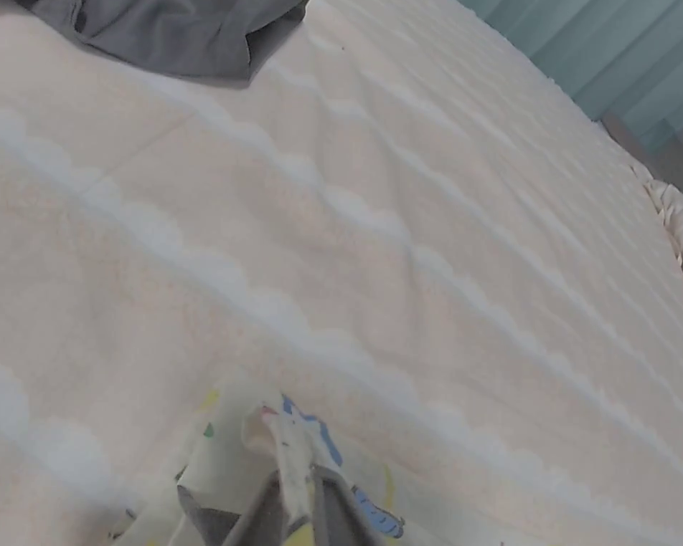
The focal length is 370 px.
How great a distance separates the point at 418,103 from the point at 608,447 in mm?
292

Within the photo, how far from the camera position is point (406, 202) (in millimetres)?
211

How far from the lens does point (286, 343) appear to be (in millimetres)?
131

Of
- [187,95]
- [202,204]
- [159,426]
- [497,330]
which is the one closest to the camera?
[159,426]

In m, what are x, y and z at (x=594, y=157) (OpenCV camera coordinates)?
(0.473, -0.213, 0.608)

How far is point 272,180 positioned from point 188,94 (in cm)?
6.8

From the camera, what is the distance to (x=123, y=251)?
0.12 metres

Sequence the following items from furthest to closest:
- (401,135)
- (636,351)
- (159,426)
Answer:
(636,351)
(401,135)
(159,426)

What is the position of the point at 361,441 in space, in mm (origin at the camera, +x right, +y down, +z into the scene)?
(8, 61, 128)

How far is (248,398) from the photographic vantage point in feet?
0.37

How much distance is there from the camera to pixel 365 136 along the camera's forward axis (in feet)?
0.73

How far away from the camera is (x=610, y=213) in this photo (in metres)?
0.46

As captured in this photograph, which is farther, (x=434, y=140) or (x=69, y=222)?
(x=434, y=140)

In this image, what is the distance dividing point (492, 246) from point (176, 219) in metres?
0.19

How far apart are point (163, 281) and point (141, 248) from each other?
0.050ft

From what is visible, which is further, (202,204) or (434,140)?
(434,140)

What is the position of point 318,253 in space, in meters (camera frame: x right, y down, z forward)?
(-0.010, -0.009, 0.160)

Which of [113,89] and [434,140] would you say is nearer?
[113,89]

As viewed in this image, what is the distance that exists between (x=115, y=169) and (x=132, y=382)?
87 millimetres

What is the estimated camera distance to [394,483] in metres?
0.12

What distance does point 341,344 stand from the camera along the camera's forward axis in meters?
0.14

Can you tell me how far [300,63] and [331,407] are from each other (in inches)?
8.76

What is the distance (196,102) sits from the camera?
17.0 cm
